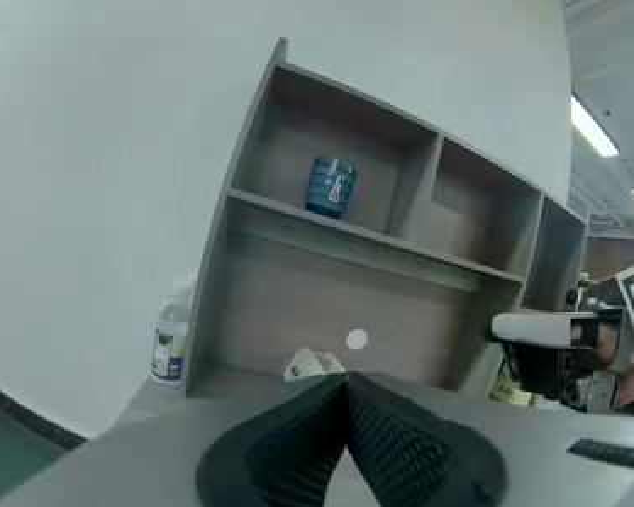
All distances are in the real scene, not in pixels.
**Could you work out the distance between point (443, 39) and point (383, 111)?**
Estimated: 45.2 centimetres.

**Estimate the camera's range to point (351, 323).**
Looks like 55.9 centimetres.

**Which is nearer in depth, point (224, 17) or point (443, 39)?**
Point (224, 17) is in front.

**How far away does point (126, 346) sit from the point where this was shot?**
About 50.0 centimetres from the camera.

